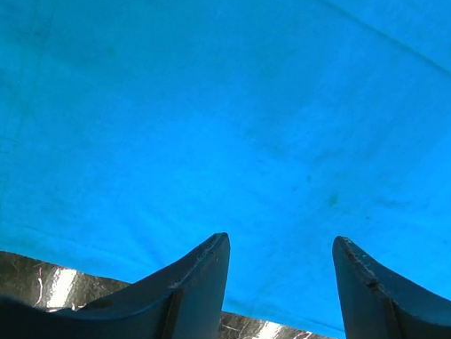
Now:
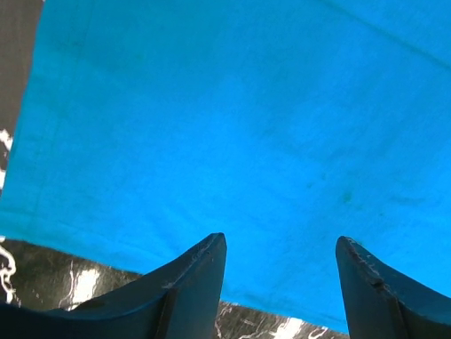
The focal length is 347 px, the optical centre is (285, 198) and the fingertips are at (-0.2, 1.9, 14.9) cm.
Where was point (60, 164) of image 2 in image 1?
[24, 165]
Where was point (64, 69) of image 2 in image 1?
[25, 62]
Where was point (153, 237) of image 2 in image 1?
[129, 242]
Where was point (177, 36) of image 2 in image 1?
[155, 31]
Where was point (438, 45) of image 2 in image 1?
[430, 46]
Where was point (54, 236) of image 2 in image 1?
[20, 241]
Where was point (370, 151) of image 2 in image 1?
[359, 154]
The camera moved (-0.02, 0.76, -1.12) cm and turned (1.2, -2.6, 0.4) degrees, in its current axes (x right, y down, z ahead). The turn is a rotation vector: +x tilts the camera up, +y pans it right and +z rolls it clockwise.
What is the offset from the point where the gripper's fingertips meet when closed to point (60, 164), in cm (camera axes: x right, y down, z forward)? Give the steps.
In image 1: (24, 165)
Lens distortion: small
Without the rotation = (24, 165) rotated by (-1.2, 2.6, -0.4) degrees = (48, 175)
Parallax in x = 48 - 60 = -12 px
Pixels from centre = 48 - 285 = -237 px
Depth = (focal length * move right - pixels from centre * move ahead) / parallax = (347 * (-0.02) - (-237) * (-1.12)) / (-12) = (-6.94 - 265.44) / (-12) = -272.38 / (-12) = 22.7 cm
Right of the camera ≈ -14.9 cm
Down from the camera ≈ -2.2 cm
Offset = (right, down, depth) - fingertips = (-14.9, -2.2, 22.7) - (-0.2, 1.9, 14.9) = (-14.7, -4.1, 7.8) cm
Between the fingers? no
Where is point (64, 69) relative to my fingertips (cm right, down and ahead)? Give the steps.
In image 1: (25, 62)
Lens distortion: small
Without the rotation = (25, 62) rotated by (-1.2, 2.6, -0.4) degrees = (50, 76)
Parallax in x = 50 - 64 = -14 px
Pixels from centre = 50 - 285 = -235 px
Depth = (focal length * move right - pixels from centre * move ahead) / parallax = (347 * (-0.02) - (-235) * (-1.12)) / (-14) = (-6.94 - 263.2) / (-14) = -270.14 / (-14) = 19.3 cm
Right of the camera ≈ -12.5 cm
Down from the camera ≈ -7.2 cm
Offset = (right, down, depth) - fingertips = (-12.5, -7.2, 19.3) - (-0.2, 1.9, 14.9) = (-12.3, -9.1, 4.4) cm
Between the fingers? no
